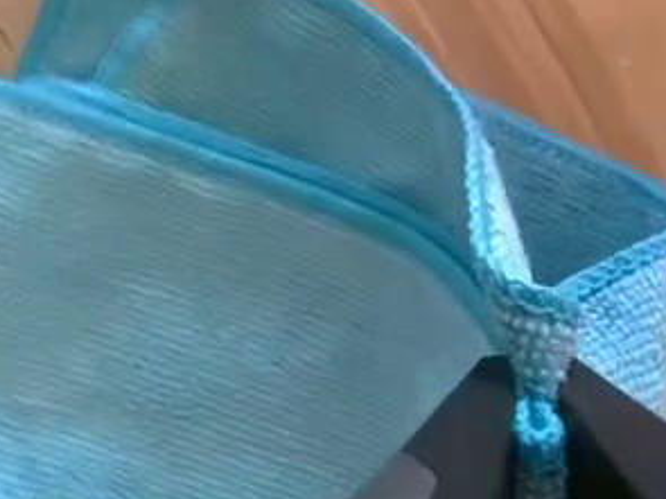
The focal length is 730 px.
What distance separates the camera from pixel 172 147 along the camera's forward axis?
182 millimetres

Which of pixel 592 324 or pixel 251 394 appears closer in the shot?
pixel 592 324

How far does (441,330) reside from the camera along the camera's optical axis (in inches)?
6.32

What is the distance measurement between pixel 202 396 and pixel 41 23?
0.327ft

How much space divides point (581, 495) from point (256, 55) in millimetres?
130

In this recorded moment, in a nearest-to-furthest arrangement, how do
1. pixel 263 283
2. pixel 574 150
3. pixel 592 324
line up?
pixel 592 324
pixel 574 150
pixel 263 283

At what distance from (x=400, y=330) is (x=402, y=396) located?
0.049 feet

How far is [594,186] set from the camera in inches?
6.03

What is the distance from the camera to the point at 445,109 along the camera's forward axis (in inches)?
5.94

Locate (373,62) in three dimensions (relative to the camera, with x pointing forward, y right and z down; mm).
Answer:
(163, 9, -41)

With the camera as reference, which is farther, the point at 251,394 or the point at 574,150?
the point at 251,394

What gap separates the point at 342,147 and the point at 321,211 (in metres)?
0.01

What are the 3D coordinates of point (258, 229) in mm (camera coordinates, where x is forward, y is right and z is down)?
(176, -17, -5)

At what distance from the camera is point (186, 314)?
0.594 feet

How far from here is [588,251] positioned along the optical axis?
0.15 meters

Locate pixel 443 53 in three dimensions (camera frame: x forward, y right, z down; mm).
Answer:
(171, 26, -46)

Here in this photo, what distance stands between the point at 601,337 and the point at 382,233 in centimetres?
6.8

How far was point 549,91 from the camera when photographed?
6.48 inches

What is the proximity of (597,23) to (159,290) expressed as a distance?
12.0 cm

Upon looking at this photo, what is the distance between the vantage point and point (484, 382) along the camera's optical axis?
91 millimetres

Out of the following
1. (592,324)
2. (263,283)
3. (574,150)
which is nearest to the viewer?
(592,324)

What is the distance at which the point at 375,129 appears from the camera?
0.17 meters

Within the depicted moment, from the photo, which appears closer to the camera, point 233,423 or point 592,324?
point 592,324
